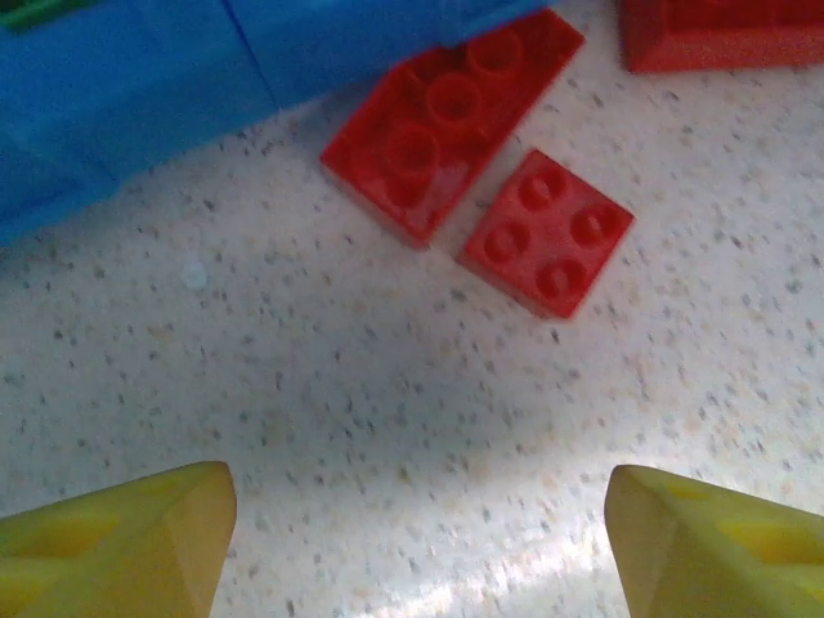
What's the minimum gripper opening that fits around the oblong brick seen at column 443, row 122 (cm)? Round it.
3
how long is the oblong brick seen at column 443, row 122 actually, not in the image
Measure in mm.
55
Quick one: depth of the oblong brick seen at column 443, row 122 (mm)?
118
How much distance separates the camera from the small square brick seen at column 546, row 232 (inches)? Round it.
5
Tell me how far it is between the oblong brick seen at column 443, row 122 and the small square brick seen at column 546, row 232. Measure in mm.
36
